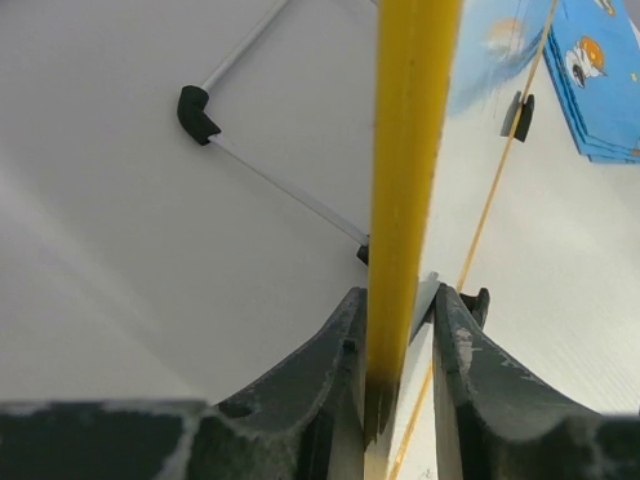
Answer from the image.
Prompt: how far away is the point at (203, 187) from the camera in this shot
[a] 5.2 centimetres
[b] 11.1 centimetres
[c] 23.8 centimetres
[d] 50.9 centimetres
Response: c

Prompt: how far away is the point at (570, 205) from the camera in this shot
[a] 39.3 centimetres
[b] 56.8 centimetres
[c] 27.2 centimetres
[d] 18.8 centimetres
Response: a

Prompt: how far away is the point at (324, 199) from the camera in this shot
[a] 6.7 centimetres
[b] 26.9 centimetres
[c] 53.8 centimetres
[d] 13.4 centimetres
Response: b

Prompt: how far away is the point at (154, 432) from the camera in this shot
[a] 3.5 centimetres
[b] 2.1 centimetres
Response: a

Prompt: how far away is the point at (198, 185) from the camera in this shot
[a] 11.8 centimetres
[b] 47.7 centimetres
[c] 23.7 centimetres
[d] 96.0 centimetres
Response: c

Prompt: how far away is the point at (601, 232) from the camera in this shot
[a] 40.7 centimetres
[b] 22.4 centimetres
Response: a

